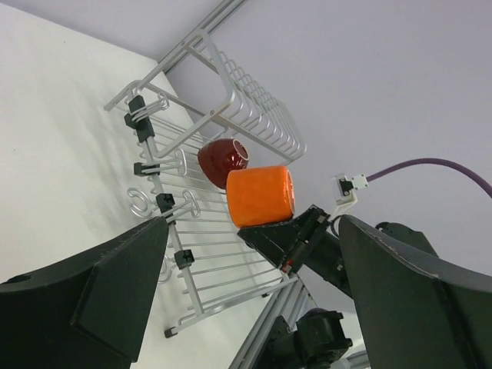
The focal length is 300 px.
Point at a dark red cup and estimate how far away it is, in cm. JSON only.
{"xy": [223, 155], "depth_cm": 64.1}
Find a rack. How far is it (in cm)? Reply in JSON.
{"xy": [202, 228], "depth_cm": 61.4}
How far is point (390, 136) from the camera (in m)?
0.72
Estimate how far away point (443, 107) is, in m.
0.67
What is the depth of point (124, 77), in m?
0.68
